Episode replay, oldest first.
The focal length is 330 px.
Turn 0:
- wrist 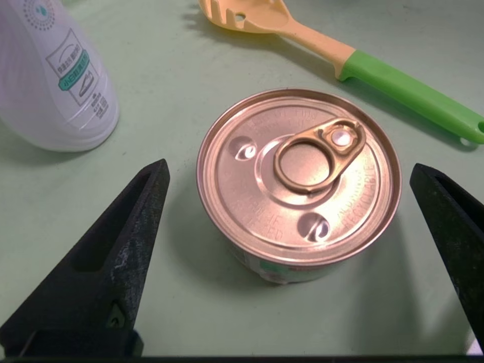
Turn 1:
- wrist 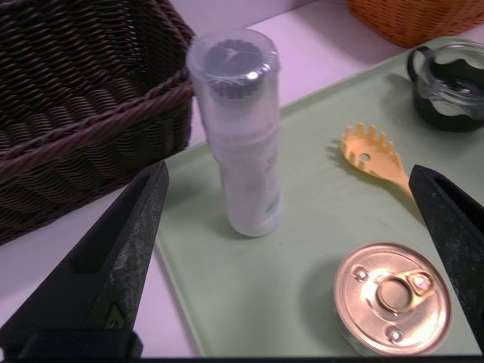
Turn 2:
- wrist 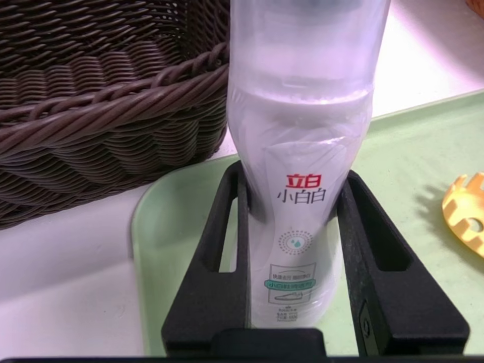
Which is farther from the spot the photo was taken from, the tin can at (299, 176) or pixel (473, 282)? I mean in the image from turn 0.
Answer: The tin can at (299, 176)
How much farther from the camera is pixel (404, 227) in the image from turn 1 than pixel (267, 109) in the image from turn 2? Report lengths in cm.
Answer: 12.5 cm
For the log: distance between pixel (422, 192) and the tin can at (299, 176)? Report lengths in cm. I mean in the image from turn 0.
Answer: Approximately 4.5 cm
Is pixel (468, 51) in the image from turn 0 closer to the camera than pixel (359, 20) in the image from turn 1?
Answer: Yes
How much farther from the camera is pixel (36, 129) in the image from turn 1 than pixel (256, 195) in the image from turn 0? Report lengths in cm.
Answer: 23.9 cm
